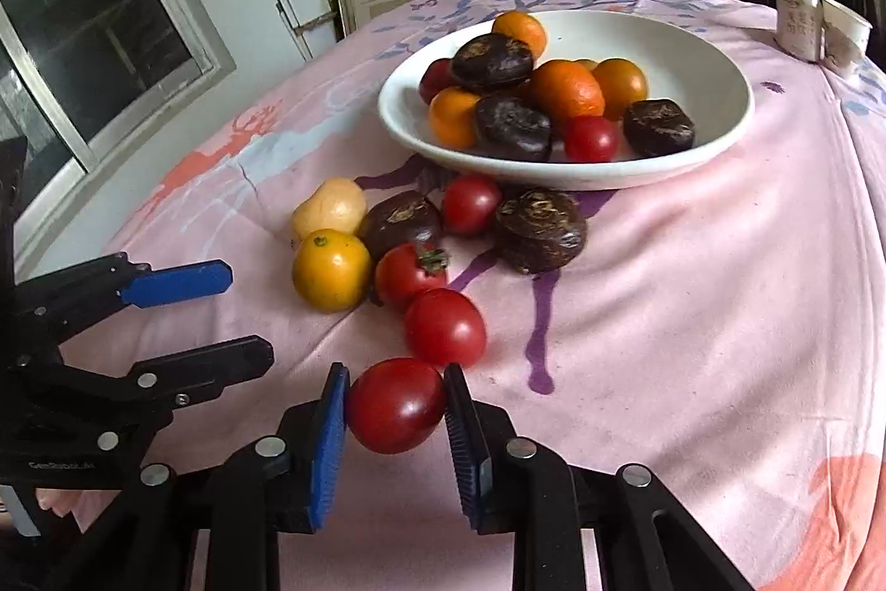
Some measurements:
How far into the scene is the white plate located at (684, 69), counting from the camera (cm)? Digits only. 19.9
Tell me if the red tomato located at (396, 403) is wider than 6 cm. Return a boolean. False
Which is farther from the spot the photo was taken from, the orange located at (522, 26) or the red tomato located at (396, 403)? orange
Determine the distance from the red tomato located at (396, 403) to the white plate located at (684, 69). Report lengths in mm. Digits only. 301
